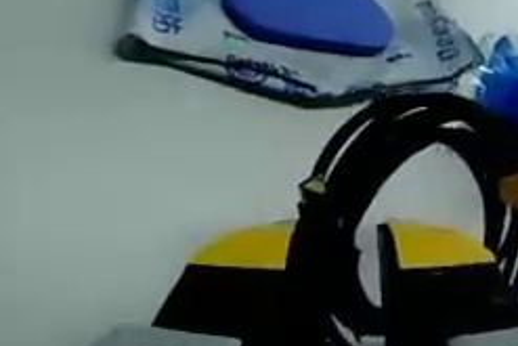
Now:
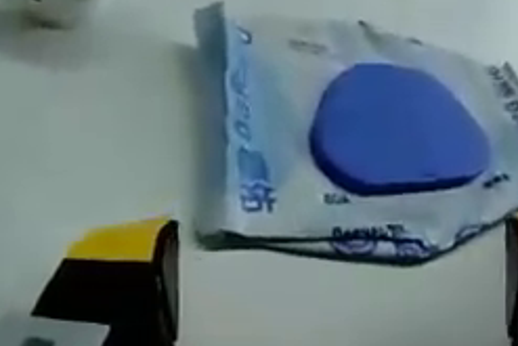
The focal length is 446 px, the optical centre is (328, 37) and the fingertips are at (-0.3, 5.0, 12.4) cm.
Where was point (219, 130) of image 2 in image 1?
out of view
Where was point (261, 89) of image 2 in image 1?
out of view
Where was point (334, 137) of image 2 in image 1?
out of view
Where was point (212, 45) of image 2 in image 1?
out of view
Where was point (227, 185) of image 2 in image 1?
[140, 6]
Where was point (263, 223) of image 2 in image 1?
[168, 41]
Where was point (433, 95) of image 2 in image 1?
out of view
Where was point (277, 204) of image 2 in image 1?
[183, 30]
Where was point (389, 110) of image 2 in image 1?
out of view
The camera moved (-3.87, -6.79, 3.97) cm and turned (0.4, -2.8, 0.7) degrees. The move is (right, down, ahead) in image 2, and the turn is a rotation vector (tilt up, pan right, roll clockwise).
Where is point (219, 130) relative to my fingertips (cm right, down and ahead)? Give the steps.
Same point in image 1: out of view, so can't triangulate
Depth by eye ≈ 18.8 cm
Right of the camera ≈ -4.8 cm
Down from the camera ≈ 4.1 cm
From the fingertips = (right, down, depth) - fingertips = (-4.8, 4.1, 18.8) - (-0.3, 5.0, 12.4) = (-4.5, -0.9, 6.4) cm
If I closed now, would that point be between the fingertips? no
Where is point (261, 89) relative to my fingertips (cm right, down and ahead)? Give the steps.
Same point in image 1: out of view, so can't triangulate
Depth by eye ≈ 20.4 cm
Right of the camera = (x - centre x) * depth / focal length = (261 - 328) * 20.4 / 446 = -3.1 cm
Down from the camera = (y - centre y) * depth / focal length = (89 - 37) * 20.4 / 446 = 2.4 cm
From the fingertips = (right, down, depth) - fingertips = (-3.1, 2.4, 20.4) - (-0.3, 5.0, 12.4) = (-2.8, -2.6, 8.0) cm
If I closed now, would that point be between the fingertips? no
